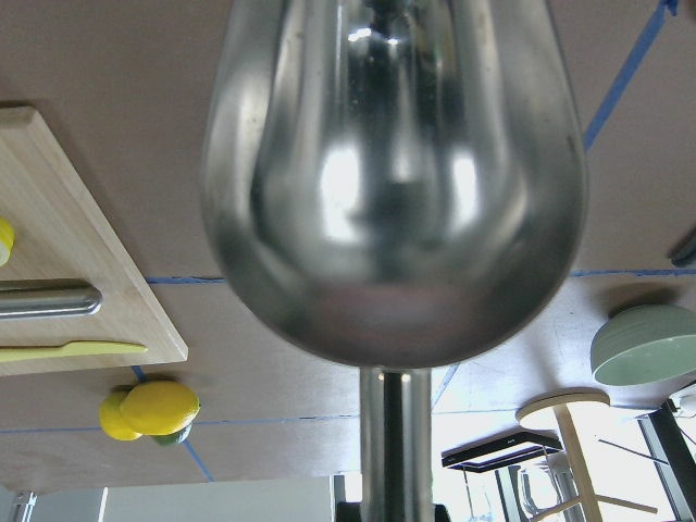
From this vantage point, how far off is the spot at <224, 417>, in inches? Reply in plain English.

The distance from the camera to the spot at <224, 417> is 30.0 inches.

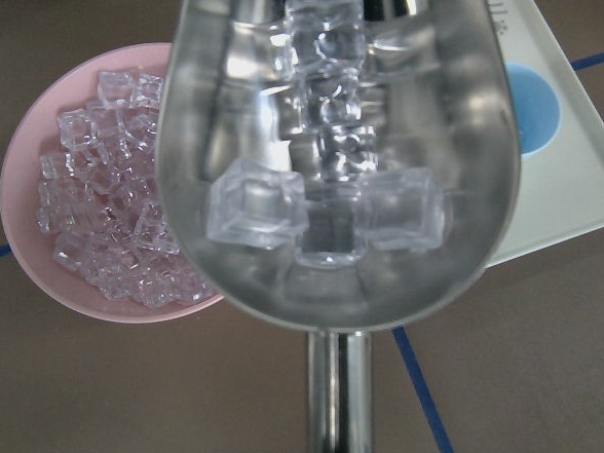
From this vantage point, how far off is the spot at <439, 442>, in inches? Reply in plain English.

The distance from the camera to the spot at <439, 442> is 14.2 inches.

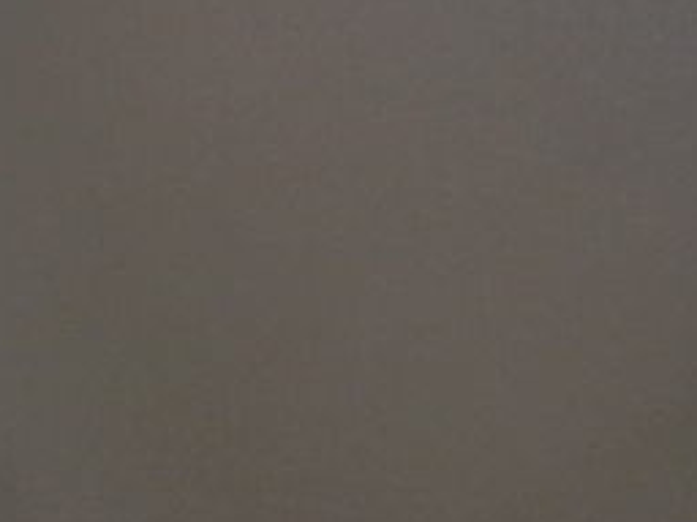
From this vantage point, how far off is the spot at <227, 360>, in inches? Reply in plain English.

The distance from the camera to the spot at <227, 360> is 15.1 inches.

